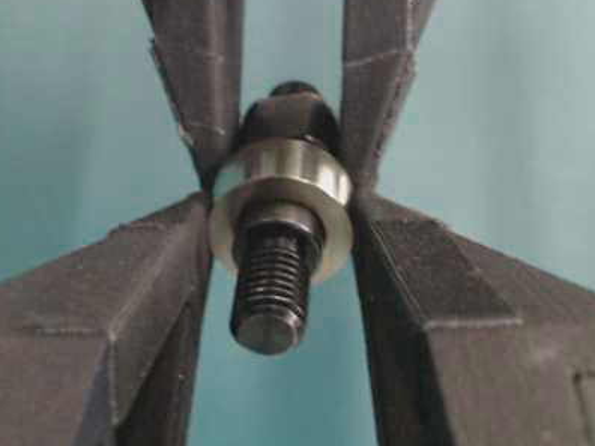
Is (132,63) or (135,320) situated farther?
(132,63)

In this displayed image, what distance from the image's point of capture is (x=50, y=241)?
0.282m

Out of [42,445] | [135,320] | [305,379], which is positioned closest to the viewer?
[42,445]

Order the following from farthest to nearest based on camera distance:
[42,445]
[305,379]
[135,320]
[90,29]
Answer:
1. [90,29]
2. [305,379]
3. [135,320]
4. [42,445]

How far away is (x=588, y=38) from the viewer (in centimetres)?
33.1

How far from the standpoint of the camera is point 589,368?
85mm

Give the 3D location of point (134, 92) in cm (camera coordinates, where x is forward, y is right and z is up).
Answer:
(30.7, -5.3, 4.2)

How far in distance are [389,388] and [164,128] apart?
0.188 meters

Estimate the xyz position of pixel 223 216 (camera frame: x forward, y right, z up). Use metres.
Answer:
(0.144, -0.011, 0.001)

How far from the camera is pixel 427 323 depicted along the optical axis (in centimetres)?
9.4

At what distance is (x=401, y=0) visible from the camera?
129 mm

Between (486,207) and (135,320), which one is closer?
(135,320)

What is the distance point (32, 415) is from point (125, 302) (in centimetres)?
1.9

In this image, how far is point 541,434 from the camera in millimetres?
77

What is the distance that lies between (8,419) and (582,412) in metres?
0.049

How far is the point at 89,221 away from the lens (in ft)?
0.935

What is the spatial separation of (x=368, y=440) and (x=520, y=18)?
16.0 cm

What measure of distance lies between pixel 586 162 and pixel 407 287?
8.53 inches

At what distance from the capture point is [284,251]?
0.136 m

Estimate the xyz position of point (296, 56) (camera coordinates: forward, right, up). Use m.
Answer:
(0.318, 0.000, 0.056)

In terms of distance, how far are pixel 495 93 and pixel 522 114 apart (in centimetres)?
1.2

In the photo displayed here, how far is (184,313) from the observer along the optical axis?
142 millimetres

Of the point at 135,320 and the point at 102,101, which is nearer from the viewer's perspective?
the point at 135,320
